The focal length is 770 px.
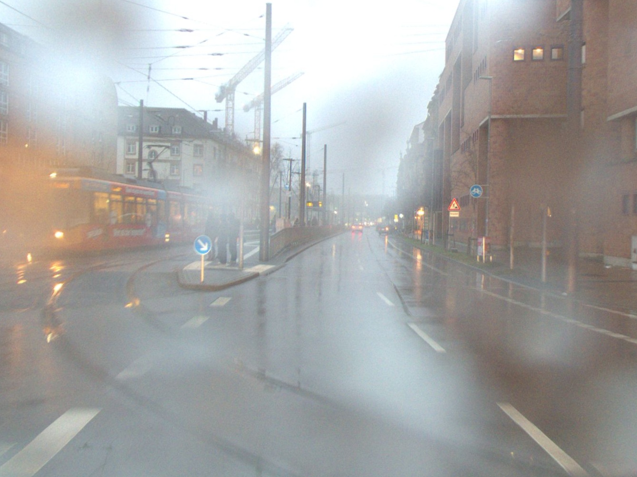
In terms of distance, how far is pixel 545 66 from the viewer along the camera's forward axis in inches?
1937

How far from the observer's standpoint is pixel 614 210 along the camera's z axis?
3468 centimetres

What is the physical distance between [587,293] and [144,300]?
11.8 meters

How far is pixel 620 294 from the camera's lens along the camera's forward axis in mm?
20536

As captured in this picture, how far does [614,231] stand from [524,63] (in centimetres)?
1826

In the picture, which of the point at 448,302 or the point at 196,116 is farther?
the point at 448,302

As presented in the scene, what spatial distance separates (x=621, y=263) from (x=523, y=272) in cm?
646

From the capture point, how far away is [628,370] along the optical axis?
8.75 metres

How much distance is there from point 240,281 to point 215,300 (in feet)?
2.32

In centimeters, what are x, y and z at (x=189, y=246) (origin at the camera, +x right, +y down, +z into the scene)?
(-294, 16, 1766)

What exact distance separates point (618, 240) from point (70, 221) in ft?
76.8

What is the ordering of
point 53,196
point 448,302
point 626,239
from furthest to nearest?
point 448,302 → point 626,239 → point 53,196

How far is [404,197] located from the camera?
49.4 metres

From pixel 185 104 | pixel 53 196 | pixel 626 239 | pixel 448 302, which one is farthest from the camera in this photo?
pixel 448 302

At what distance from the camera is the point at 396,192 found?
4929 centimetres

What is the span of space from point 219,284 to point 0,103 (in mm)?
66406

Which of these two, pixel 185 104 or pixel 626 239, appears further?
pixel 626 239

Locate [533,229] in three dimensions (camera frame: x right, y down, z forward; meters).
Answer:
(14.98, -0.57, 53.00)

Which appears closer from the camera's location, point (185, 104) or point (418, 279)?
point (185, 104)

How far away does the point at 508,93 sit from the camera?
49.9 meters

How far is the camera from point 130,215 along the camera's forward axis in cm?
1741

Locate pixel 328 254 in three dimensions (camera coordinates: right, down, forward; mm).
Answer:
(237, 344, 17844)

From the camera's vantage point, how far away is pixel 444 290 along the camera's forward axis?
49049mm
